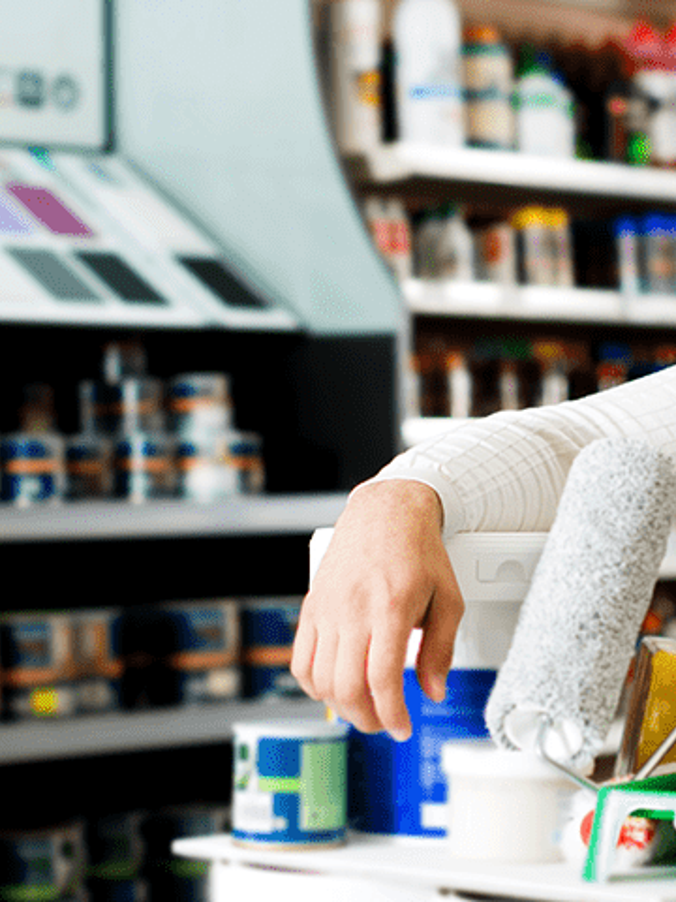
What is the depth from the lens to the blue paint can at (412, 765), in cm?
145.9
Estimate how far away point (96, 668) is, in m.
2.955
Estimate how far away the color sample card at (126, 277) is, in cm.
310.4
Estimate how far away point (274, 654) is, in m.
3.100
